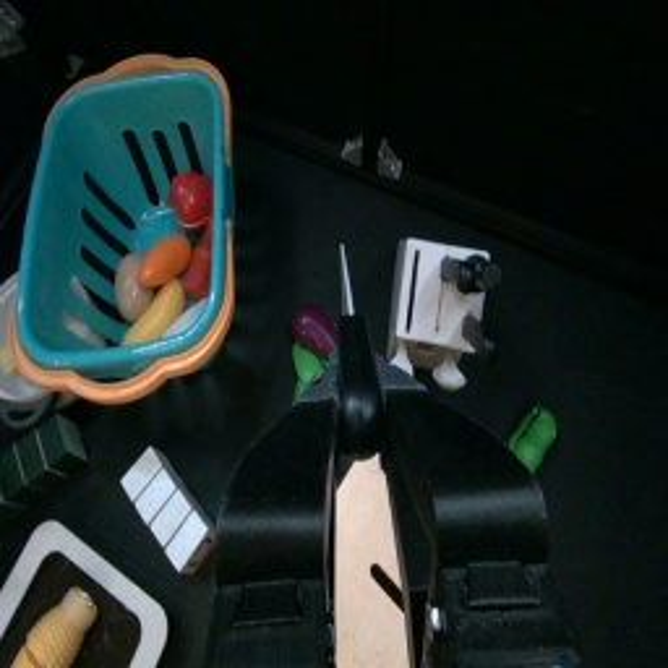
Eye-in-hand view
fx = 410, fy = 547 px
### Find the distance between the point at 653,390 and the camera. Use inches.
15.8 inches

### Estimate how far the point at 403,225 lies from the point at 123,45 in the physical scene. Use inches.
16.3 inches

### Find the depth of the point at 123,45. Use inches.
21.3 inches

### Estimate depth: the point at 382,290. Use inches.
17.9 inches

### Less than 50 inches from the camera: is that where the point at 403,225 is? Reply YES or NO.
YES

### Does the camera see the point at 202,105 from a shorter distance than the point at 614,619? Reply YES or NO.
NO

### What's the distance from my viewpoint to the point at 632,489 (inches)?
14.7 inches

